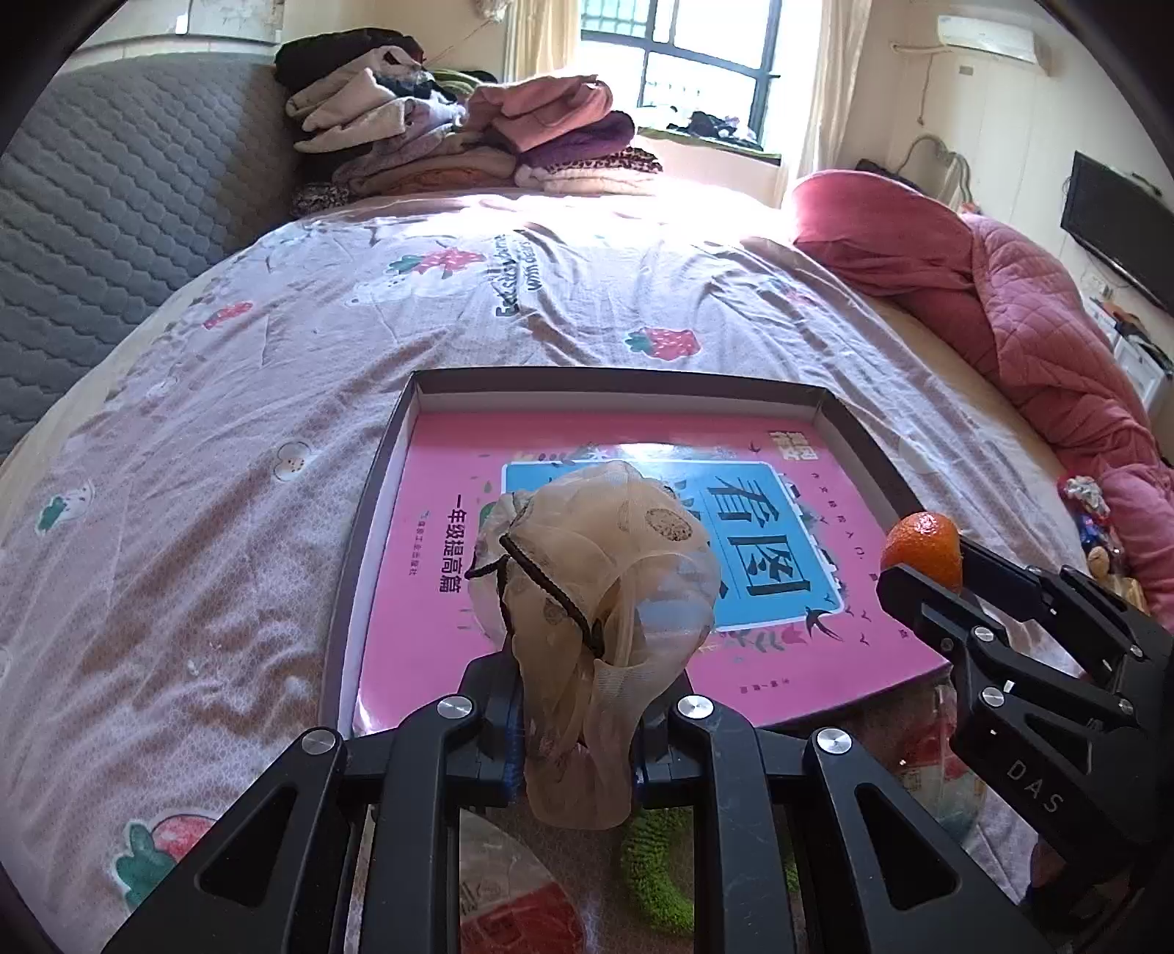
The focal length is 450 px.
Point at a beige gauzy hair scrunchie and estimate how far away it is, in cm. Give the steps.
Pixel: (599, 588)
Opposite edges: (517, 668), (714, 618)
Size in the image = sqrt((714 - 517)**2 + (668 - 618)**2) = 203 px
Real size ~ 4.2 cm
Depth = focal length * real size / size in the image = 450 * 4.2 / 203 = 9.3 cm
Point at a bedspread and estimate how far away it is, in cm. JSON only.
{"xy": [221, 441], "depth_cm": 24.5}
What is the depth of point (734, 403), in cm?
30.6
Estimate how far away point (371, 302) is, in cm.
38.8
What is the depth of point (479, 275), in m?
0.44
